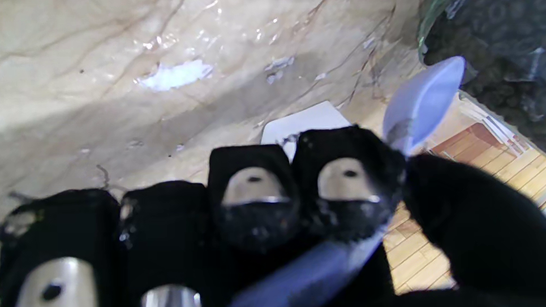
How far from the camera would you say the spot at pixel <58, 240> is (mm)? about 68 millimeters
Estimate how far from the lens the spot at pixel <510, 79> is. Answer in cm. about 18.9 centimeters
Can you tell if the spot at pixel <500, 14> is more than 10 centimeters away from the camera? yes
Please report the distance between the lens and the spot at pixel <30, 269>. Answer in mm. about 63 millimeters
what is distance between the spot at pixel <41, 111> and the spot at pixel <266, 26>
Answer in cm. about 9.8 centimeters
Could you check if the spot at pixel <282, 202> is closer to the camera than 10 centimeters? yes
